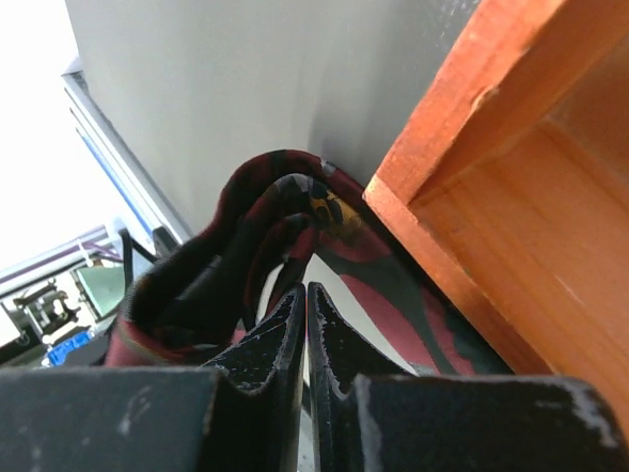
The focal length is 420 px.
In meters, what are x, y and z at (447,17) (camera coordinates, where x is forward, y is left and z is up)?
(0.092, -0.030, 0.049)

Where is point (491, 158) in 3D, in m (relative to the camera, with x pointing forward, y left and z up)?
(0.069, -0.030, 0.013)

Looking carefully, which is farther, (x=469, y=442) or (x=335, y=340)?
(x=335, y=340)

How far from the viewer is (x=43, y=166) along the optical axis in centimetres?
51.2

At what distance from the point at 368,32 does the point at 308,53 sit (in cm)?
2.8

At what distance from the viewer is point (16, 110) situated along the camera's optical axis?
438 millimetres

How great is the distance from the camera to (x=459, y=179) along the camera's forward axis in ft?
0.213

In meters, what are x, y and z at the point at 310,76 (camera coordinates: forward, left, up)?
(0.137, 0.001, 0.052)

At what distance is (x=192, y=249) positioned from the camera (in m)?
0.121

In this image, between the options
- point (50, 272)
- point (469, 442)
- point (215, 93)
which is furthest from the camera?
point (50, 272)

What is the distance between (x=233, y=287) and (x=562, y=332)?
0.308 ft

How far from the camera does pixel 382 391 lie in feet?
0.108

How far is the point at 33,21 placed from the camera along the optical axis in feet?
1.255

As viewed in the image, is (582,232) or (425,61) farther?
(425,61)

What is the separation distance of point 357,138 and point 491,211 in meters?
0.076

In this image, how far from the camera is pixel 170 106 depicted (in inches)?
9.52

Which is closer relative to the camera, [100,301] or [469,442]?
[469,442]

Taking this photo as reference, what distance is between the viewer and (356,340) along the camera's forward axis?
0.094 meters

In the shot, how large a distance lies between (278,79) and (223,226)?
0.059m

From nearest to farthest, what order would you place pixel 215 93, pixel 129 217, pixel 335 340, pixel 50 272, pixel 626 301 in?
1. pixel 626 301
2. pixel 335 340
3. pixel 215 93
4. pixel 129 217
5. pixel 50 272

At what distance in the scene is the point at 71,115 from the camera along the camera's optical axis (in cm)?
48.3

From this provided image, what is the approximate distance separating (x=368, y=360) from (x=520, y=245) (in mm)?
37

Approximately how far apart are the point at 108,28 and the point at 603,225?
29.7 cm
